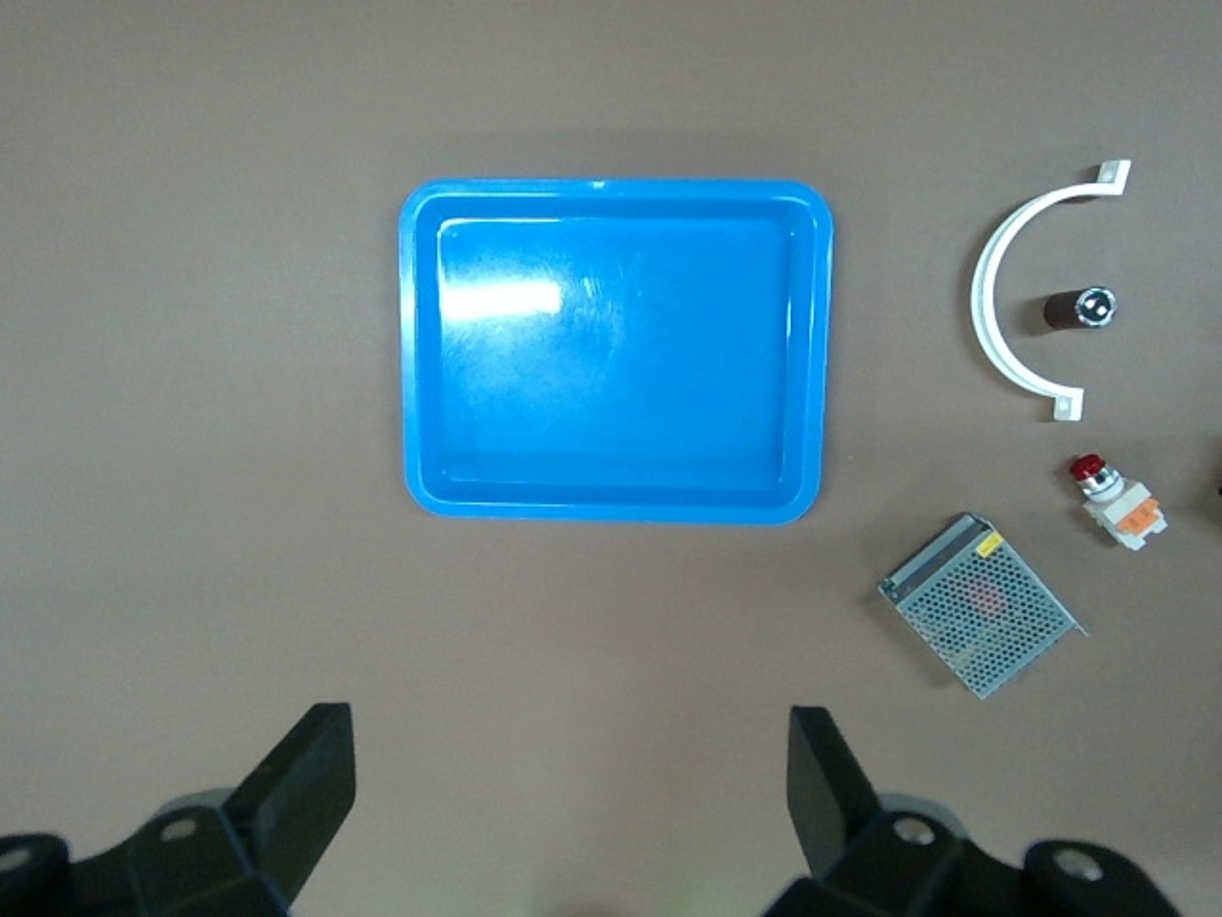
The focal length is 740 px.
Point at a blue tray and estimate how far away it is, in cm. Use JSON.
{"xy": [617, 339], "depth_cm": 60.5}
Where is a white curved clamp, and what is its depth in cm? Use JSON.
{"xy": [1114, 172], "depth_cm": 55.1}
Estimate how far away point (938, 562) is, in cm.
59.2
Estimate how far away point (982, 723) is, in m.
0.642
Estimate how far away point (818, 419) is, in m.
0.582
